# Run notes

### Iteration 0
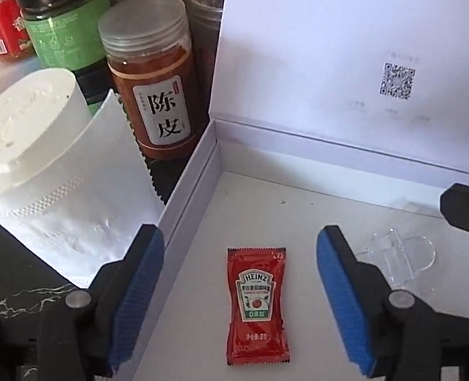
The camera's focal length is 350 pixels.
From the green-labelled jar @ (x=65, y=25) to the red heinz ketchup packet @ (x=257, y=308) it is 21.6 cm.

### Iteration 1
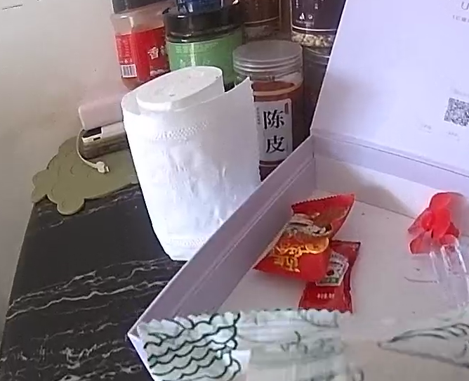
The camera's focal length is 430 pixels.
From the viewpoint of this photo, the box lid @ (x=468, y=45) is 28.3 cm away.
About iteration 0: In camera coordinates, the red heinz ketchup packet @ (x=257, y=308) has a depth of 20.1 cm.
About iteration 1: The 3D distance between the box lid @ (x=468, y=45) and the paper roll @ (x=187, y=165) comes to 22.5 cm.
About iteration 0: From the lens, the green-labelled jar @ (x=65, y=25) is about 18.8 cm away.
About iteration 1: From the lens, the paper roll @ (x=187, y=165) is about 27.9 cm away.
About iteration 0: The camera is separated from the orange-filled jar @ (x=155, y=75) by 20.6 cm.
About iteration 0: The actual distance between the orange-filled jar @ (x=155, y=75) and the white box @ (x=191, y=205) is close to 8.5 cm.
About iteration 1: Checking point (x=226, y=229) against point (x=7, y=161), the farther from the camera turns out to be point (x=7, y=161).
